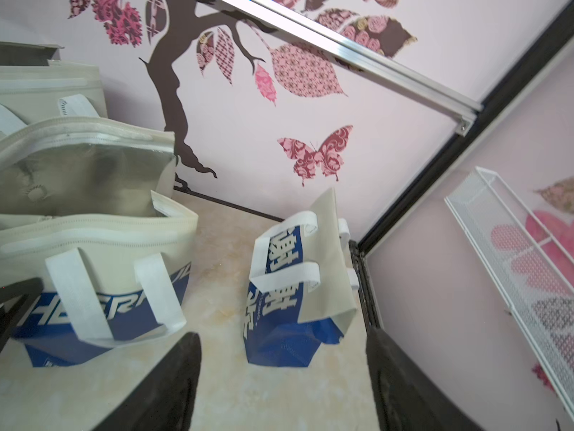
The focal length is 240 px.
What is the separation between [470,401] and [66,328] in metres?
0.597

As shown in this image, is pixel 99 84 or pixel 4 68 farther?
pixel 99 84

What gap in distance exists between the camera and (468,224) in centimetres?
47.6

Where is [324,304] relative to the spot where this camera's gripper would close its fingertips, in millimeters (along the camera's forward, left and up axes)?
(209, -47, -56)

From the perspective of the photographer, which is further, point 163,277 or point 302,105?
point 302,105

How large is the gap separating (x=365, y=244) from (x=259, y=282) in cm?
47.7

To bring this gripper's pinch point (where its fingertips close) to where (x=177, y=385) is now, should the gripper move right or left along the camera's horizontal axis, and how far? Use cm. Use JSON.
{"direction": "left", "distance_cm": 3.4}

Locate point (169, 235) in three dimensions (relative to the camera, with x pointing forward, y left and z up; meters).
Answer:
(0.272, 0.133, -0.021)

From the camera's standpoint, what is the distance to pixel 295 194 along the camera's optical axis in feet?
2.222

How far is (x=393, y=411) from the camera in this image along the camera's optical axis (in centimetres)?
8.3

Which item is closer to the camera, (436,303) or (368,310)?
(436,303)

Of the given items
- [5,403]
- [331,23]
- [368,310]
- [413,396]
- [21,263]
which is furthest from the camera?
[368,310]

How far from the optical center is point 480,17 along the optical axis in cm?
41.6

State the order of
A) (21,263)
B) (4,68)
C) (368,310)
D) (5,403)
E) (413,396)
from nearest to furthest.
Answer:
1. (413,396)
2. (21,263)
3. (4,68)
4. (5,403)
5. (368,310)

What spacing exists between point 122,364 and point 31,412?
0.097 metres

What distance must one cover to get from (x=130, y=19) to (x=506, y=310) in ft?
2.614

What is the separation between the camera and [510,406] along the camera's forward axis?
1.213ft

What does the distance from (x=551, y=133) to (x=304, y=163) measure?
1.466 ft

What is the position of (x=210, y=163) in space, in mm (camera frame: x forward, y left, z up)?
(617, 199, 126)

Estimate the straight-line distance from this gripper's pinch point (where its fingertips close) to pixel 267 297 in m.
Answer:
0.313

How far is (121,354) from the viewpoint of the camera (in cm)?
37.7

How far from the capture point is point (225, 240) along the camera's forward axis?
1.913 feet

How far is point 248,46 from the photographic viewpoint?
0.452m

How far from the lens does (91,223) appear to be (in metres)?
0.234

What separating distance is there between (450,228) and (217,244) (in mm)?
522

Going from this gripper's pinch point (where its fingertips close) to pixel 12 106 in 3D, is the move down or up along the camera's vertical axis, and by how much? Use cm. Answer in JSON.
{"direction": "up", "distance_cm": 17.5}

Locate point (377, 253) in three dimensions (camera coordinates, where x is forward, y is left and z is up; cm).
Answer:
(74.9, -27.6, -10.6)
